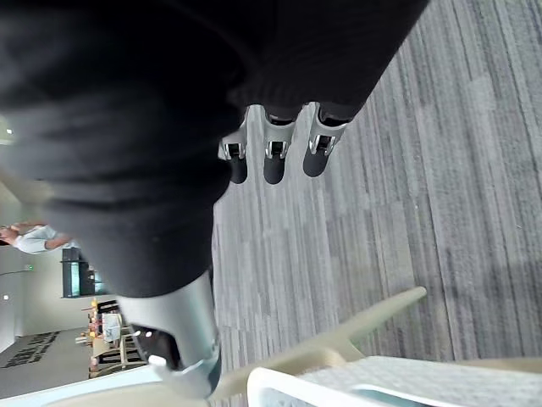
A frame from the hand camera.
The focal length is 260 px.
For this image, determine the depth of the point at 356,95. [inches] No need to be exact.
=> roughly 3 inches
Which is the far one, the point at 184,296 or the point at 461,285?
=> the point at 461,285
From the viewpoint of this shot, is the point at 520,319 under 8 inches away? Reply YES or NO.
=> NO
